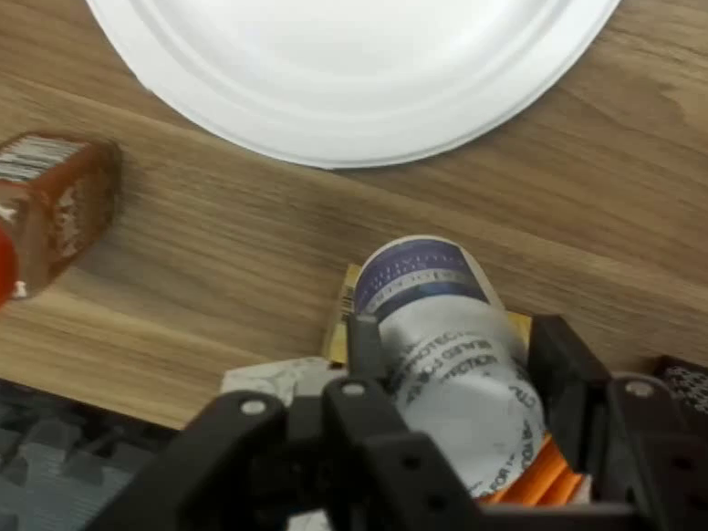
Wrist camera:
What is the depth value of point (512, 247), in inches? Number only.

12.2

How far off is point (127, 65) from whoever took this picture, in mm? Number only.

266

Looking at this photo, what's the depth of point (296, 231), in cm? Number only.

31.5

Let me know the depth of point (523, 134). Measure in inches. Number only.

11.3

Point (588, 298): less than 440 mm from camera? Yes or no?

yes

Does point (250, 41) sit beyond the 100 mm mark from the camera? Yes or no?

yes

